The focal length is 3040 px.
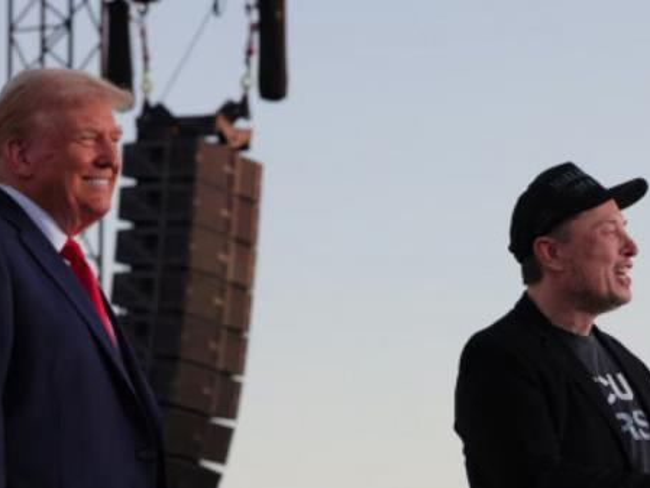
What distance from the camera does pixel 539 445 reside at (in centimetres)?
815

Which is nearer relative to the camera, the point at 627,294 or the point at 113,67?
the point at 627,294

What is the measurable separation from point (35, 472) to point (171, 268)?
2503cm

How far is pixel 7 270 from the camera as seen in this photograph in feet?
21.7

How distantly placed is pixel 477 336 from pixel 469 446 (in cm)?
34

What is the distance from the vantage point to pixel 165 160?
3177cm

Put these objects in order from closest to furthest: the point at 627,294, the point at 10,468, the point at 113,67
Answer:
the point at 10,468
the point at 627,294
the point at 113,67

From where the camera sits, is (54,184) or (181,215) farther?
(181,215)

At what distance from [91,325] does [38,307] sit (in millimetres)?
170

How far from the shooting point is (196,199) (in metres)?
31.3

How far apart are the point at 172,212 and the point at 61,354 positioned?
24941mm

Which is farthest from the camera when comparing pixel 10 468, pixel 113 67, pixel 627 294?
pixel 113 67

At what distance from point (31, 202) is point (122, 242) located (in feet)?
82.4

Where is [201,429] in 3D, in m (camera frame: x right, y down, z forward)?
(-1.29, 1.95, 31.98)

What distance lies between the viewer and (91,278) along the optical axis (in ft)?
23.3

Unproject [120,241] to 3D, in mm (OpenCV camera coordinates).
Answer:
(-2149, -30, 32061)

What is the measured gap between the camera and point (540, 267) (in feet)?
28.8

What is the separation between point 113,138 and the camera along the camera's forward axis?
23.0 ft

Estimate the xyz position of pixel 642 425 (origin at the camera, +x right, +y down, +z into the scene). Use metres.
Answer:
(0.88, 0.50, 8.48)

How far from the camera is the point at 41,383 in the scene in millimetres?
6570

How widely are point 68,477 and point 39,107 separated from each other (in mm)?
919

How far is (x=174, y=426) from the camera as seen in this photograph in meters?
31.4

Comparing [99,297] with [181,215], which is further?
[181,215]
